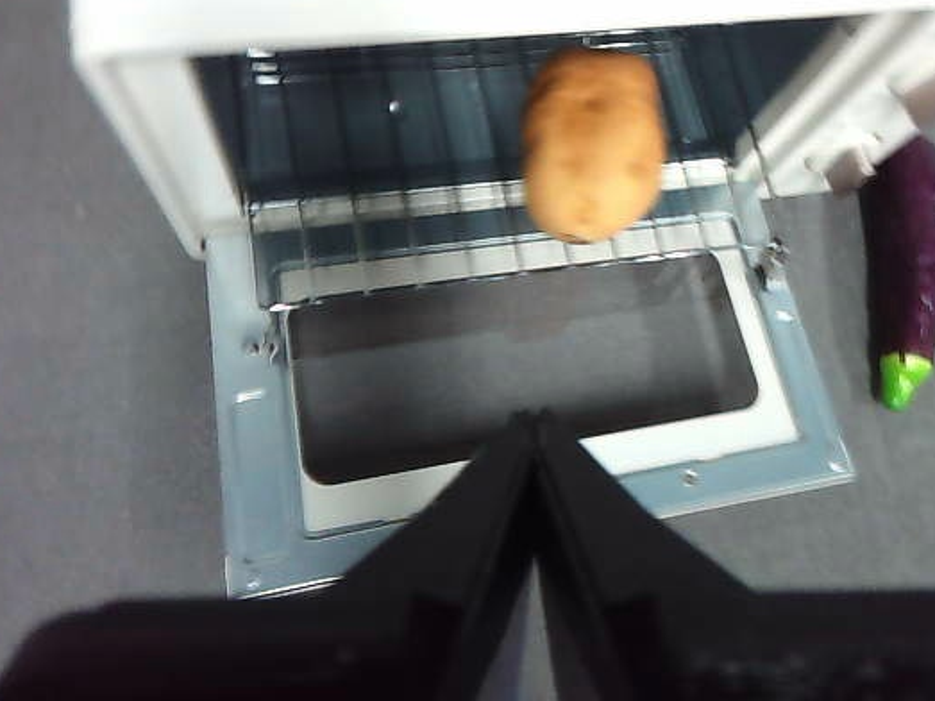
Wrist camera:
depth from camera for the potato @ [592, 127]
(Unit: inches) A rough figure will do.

Roughly 13 in.

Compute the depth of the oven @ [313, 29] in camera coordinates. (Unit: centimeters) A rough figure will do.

Around 24 cm.

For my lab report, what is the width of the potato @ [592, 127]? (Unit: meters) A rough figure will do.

I'd put it at 0.06 m.

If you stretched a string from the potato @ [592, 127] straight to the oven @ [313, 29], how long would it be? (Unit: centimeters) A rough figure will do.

About 13 cm, straight-line.

